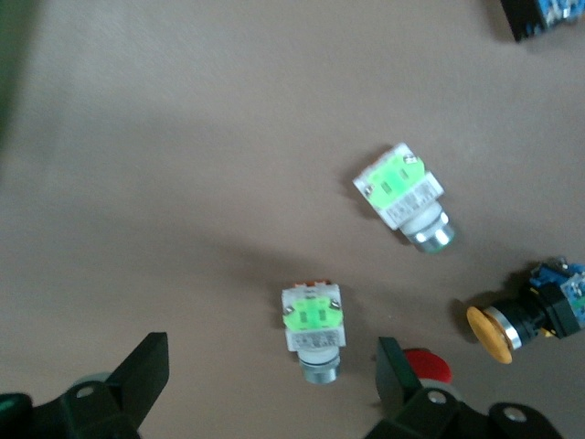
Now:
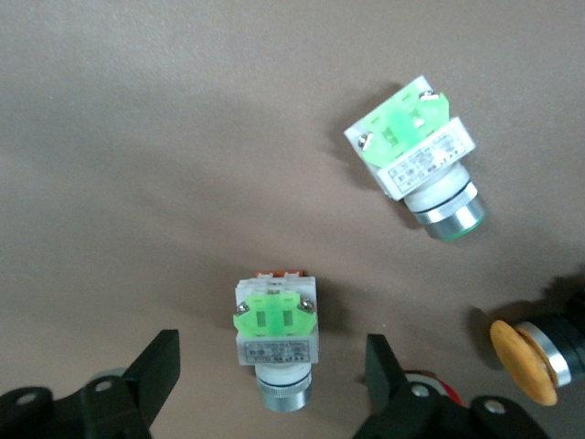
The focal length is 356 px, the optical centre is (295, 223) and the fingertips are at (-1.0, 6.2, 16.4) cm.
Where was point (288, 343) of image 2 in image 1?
[323, 333]
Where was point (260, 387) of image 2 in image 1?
[302, 366]
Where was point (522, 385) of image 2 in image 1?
[490, 351]
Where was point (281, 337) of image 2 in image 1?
[318, 329]
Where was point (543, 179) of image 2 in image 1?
[495, 205]
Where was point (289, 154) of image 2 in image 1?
[313, 196]
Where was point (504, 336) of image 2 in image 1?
[475, 317]
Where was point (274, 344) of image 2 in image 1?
[314, 334]
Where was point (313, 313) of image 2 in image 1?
[340, 310]
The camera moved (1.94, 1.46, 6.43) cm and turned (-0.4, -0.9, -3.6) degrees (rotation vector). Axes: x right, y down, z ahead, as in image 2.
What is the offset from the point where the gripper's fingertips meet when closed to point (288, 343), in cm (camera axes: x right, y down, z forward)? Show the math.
Match in image 1: (323, 333)
Lens distortion: small
Corrected for the turn = (323, 333) rotated by (0.4, 0.9, 3.6) degrees = (322, 332)
Disparity in x = 322 - 288 = 34 px
Pixels from centre = 322 - 295 = 27 px
Depth = (focal length * move right - pixels from centre * move ahead) / disparity = (356 * 1.94 - 27 * 6.43) / 34 = (690.64 - 173.61) / 34 = 517.03 / 34 = 15.2 cm
Right of the camera = (x - centre x) * depth / focal length = (288 - 295) * 15.2 / 356 = -0.3 cm
Down from the camera = (y - centre y) * depth / focal length = (343 - 223) * 15.2 / 356 = 5.1 cm
From the fingertips = (right, down, depth) - fingertips = (-0.3, 5.1, 15.2) - (-1.0, 6.2, 16.4) = (0.7, -1.1, -1.2) cm
Is that point where the fingertips would close? maybe
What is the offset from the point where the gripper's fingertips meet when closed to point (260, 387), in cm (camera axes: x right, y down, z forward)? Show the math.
Match in image 1: (302, 366)
Lens distortion: small
Corrected for the turn = (302, 366) rotated by (0.4, 0.9, 3.6) degrees = (299, 363)
Disparity in x = 299 - 260 = 39 px
Pixels from centre = 299 - 295 = 4 px
Depth = (focal length * move right - pixels from centre * move ahead) / disparity = (356 * 1.94 - 4 * 6.43) / 39 = (690.64 - 25.72) / 39 = 664.92 / 39 = 17.0 cm
Right of the camera = (x - centre x) * depth / focal length = (260 - 295) * 17.0 / 356 = -1.7 cm
Down from the camera = (y - centre y) * depth / focal length = (387 - 223) * 17.0 / 356 = 7.8 cm
From the fingertips = (right, down, depth) - fingertips = (-1.7, 7.8, 17.0) - (-1.0, 6.2, 16.4) = (-0.7, 1.6, 0.6) cm
Is that point where the fingertips would close? maybe
